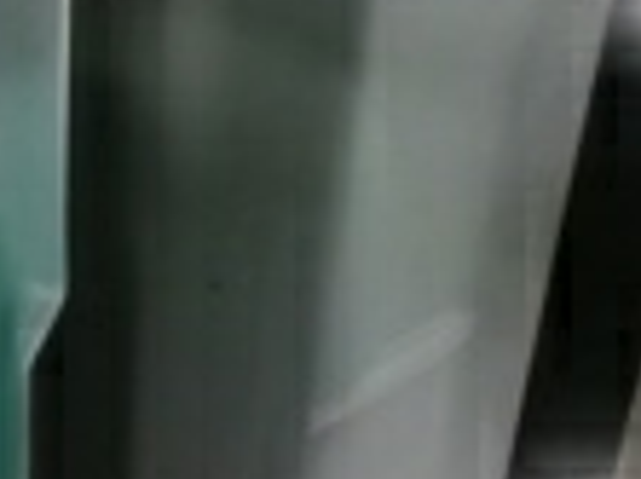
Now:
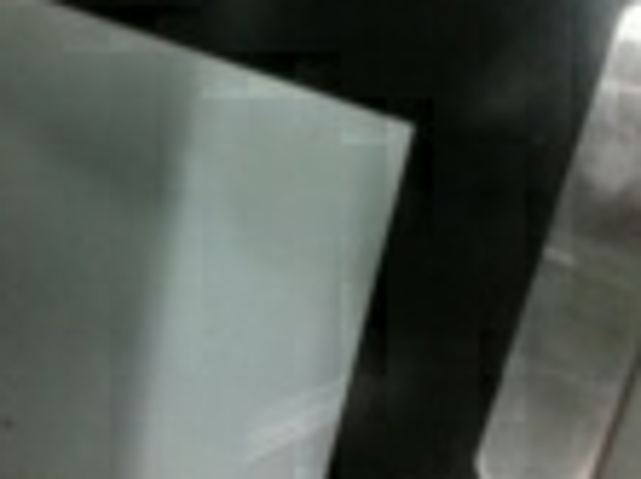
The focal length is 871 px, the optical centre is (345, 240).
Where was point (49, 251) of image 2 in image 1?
[238, 127]
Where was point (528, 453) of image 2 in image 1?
out of view
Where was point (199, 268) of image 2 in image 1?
[376, 119]
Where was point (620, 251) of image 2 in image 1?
out of view
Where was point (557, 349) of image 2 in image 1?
out of view
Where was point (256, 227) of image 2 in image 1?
[428, 73]
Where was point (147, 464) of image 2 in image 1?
[335, 306]
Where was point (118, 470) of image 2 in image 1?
[308, 315]
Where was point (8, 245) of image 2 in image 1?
[201, 128]
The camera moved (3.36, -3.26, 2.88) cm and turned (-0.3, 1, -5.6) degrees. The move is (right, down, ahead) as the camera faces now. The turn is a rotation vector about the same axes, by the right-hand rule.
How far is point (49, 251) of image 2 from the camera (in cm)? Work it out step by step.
In image 1: (238, 127)
Lens distortion: small
Without the rotation = (238, 127) rotated by (0.3, -1, 5.6) degrees = (234, 111)
Parallax in x = 234 - 49 = 185 px
Pixels from centre = 234 - 345 = -111 px
Depth = (focal length × move right - pixels from centre × move ahead) / parallax = (871 × 3.36 - (-111) × 2.88) / 185 = (2926.56 - (-319.68)) / 185 = 3246.24 / 185 = 17.5 cm
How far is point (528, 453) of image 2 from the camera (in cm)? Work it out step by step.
In image 1: out of view, so can't triangulate
Depth by eye ≈ 9.3 cm
